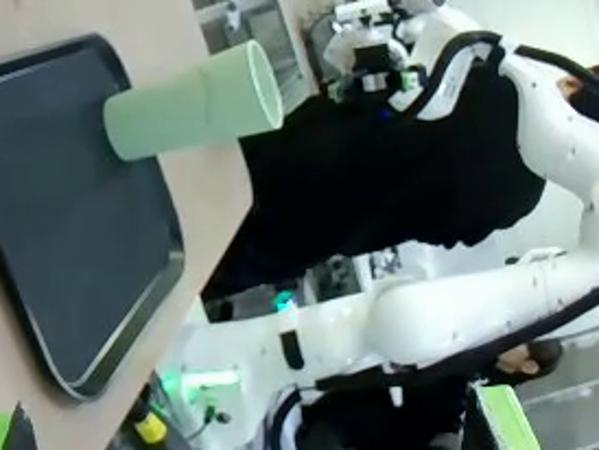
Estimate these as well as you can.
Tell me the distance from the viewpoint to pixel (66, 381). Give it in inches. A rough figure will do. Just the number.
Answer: 22
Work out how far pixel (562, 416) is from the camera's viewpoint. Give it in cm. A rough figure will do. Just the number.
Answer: 439
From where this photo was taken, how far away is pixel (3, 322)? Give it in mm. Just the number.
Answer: 510
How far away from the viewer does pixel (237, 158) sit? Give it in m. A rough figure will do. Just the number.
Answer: 1.21
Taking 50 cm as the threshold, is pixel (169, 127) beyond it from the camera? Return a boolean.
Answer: true
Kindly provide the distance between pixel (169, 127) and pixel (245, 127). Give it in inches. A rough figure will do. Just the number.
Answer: 3
